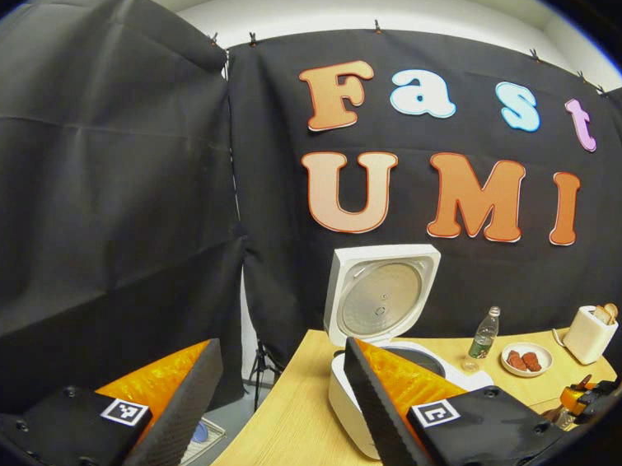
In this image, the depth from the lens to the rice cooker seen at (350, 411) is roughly 374mm.
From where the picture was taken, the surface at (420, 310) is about 556mm away.
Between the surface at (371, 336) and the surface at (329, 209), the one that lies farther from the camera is the surface at (329, 209).
